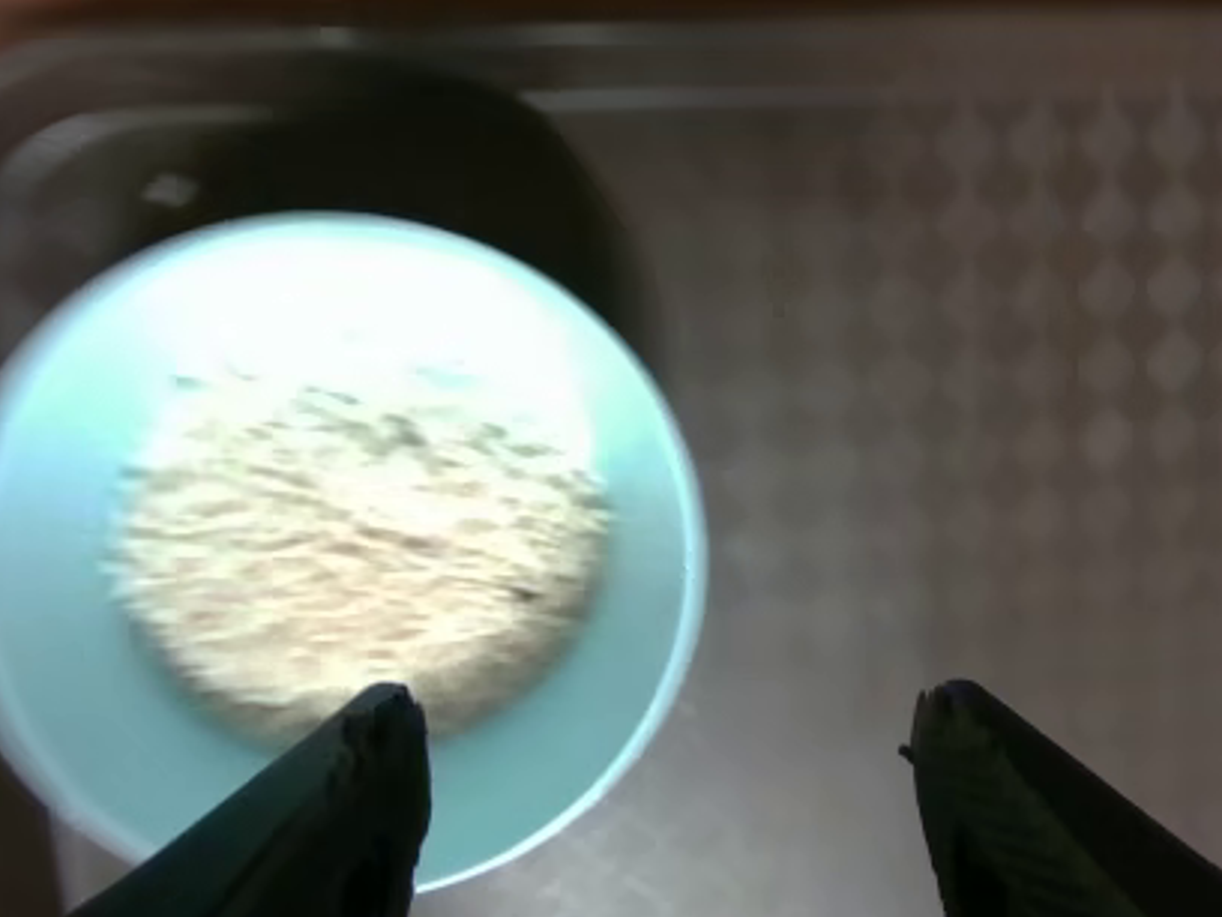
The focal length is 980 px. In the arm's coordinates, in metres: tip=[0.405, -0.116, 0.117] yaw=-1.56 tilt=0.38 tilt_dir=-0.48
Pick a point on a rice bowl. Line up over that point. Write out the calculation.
Rice bowl: pixel (309, 537)
Where the gripper would land: (557, 480)
Gap right in the picture ≈ -0.050 m
Gap up in the picture ≈ -0.008 m
Picture right, in the arm's axes = (cos(yaw), sin(yaw)) = (cos(-1.56), sin(-1.56)) = (0.011, -1.000)
Picture up, in the arm's axes = (-sin(yaw), cos(yaw)) = (1.000, 0.011)
Move = gap right × picture right + gap up × picture up = -0.050 × (0.011, -1.000) + (-0.008) × (1.000, 0.011) = (-0.009, 0.050) m
Target = tip + move = (0.405, -0.116) + (-0.009, 0.050) = (0.396, -0.066) m
Distance to move = √((-0.009)² + 0.050²) = 0.051 m
Lined up to begin with (within 0.02 m)? 0.051 ≥ 0.02, so no
